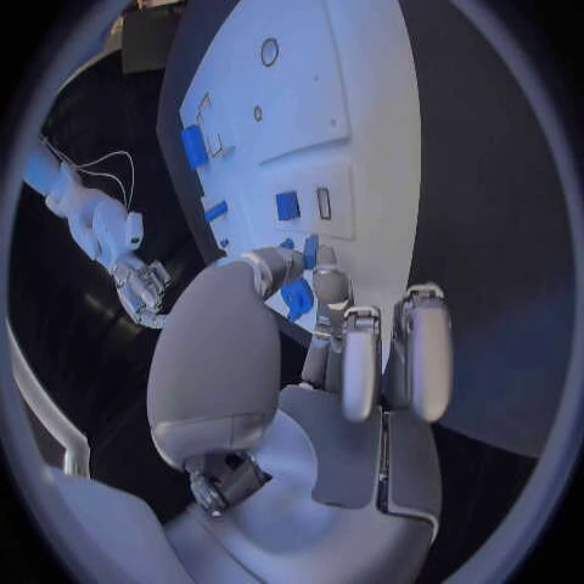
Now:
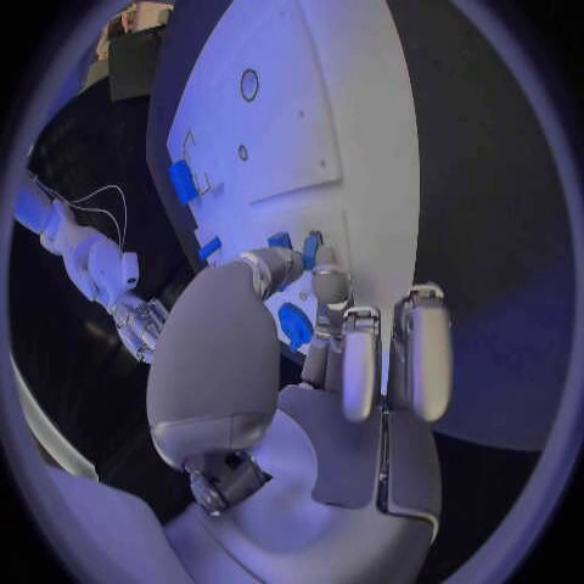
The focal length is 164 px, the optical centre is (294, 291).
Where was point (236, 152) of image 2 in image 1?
[251, 113]
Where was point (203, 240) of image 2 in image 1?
[209, 204]
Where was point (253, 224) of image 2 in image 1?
[262, 185]
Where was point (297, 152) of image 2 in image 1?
[310, 112]
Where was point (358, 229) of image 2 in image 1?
[364, 188]
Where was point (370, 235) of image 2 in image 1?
[375, 194]
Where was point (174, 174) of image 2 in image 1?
[185, 139]
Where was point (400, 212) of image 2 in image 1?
[405, 173]
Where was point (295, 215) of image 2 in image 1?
[303, 174]
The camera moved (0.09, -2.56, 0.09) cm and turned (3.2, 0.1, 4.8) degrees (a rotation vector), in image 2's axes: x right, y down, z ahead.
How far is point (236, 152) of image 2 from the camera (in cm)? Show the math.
Match in image 1: (251, 113)
Lens distortion: too large to triangulate
Depth ≈ 13.9 cm
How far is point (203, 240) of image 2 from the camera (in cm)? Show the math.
Match in image 1: (209, 204)
Lens distortion: too large to triangulate
Depth ≈ 30.6 cm
